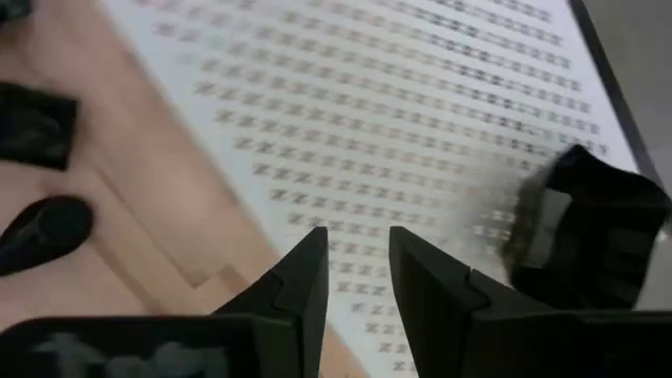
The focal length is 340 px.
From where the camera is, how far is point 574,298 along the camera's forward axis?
7.69 inches

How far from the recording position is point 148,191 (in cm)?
30.8

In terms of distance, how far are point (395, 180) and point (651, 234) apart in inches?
5.95

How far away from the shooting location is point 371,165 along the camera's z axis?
7.40 inches

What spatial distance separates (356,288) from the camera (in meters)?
0.194

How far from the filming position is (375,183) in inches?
7.46

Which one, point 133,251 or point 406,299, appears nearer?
point 406,299

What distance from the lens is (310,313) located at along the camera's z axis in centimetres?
6.8

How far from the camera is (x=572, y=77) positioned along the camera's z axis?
8.34 inches

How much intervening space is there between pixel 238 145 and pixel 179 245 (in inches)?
7.60

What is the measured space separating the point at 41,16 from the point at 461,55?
329mm

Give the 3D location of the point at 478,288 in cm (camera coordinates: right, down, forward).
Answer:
(2.8, 2.0, 6.7)

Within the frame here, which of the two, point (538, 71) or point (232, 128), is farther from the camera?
point (538, 71)

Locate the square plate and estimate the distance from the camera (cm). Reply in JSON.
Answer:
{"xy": [593, 227], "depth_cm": 20.1}

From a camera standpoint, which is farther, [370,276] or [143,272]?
[143,272]

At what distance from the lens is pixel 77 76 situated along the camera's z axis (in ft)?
0.942

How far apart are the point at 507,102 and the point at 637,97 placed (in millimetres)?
1700

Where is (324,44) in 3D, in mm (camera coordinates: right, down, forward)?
(-5, -73, 176)
